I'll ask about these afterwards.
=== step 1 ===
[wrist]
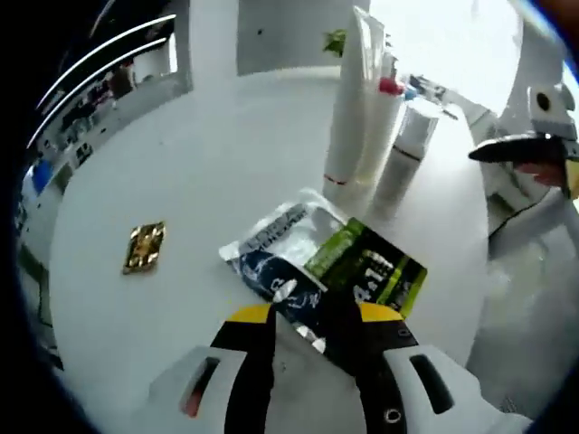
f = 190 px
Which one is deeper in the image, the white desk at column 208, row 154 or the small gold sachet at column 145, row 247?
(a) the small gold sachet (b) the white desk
(b)
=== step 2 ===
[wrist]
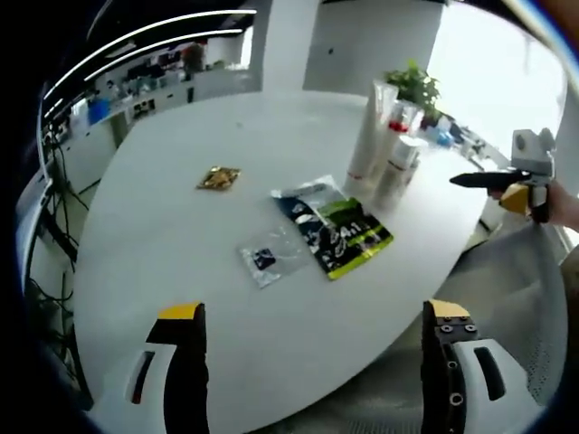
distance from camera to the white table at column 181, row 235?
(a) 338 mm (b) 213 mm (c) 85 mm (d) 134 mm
(b)
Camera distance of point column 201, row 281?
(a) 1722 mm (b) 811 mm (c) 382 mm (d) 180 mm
(d)
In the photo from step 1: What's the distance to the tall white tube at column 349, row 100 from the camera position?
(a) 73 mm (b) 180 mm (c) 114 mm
(c)
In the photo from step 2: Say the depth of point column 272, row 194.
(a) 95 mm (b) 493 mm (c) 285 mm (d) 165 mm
(c)
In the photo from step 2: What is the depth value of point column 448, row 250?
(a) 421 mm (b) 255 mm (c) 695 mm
(b)
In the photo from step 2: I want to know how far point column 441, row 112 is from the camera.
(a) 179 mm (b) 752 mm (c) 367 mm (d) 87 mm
(b)
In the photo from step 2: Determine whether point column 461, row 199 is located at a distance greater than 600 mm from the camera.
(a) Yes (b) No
(b)
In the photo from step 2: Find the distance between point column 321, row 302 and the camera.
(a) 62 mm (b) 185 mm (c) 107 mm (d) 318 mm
(b)
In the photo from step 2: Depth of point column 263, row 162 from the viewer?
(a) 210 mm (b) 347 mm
(b)
